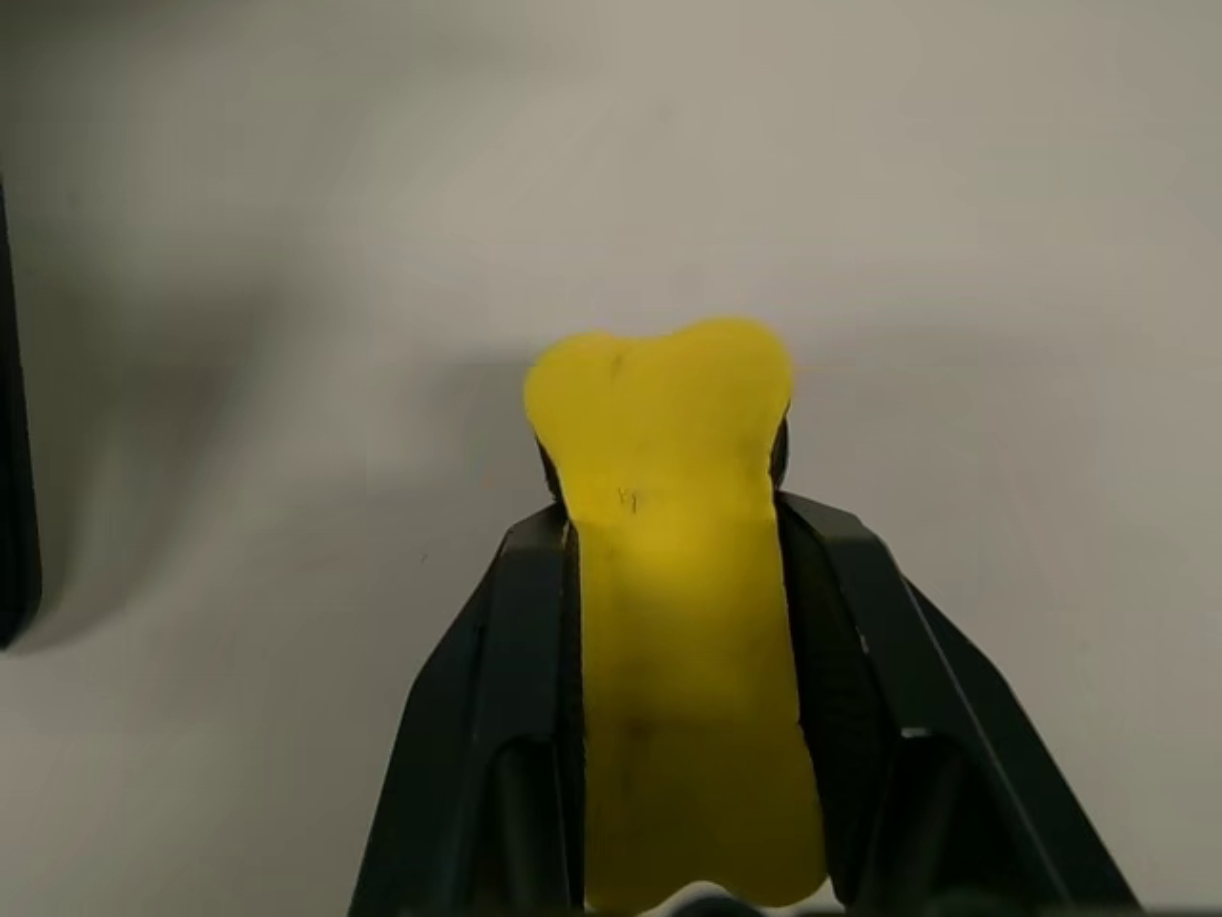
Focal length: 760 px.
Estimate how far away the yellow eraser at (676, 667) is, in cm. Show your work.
Actual size: about 6.2 cm
Edge pixels: (655, 337), (691, 880)
Size in the image = sqrt((691 - 655)^2 + (880 - 337)^2) = 544 px
Depth = focal length * actual size / size in the image = 760 * 6.2 / 544 = 8.7 cm
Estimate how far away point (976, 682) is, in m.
0.065
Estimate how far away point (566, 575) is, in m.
0.079
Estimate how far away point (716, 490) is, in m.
0.089
